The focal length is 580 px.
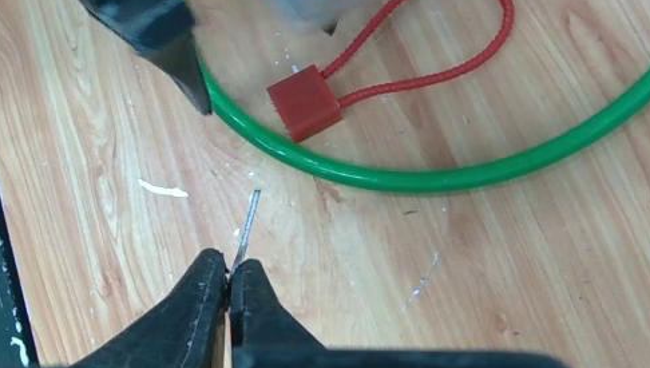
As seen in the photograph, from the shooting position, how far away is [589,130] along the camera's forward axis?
30.1cm

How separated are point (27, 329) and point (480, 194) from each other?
0.923 feet

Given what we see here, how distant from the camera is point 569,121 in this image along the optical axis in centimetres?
31.3

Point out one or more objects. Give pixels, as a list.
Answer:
- key (246, 225)
- green cable ring (442, 178)

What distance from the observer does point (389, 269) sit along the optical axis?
0.313 m

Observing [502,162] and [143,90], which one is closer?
[502,162]

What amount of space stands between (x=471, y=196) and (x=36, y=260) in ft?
0.865

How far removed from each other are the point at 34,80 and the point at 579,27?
332 millimetres

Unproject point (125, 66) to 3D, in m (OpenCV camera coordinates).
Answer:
(-0.129, -0.076, 0.358)

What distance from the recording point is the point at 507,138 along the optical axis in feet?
1.037

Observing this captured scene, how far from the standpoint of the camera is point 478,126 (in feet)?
1.047

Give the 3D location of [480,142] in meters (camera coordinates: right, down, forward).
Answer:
(0.081, -0.022, 0.317)

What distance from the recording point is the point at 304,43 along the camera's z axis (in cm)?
34.2

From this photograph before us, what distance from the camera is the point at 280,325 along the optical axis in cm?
9.6

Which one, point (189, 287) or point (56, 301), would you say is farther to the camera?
point (56, 301)

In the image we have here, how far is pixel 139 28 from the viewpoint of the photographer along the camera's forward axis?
0.171 m

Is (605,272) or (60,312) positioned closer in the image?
(605,272)

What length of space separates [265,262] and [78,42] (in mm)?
196
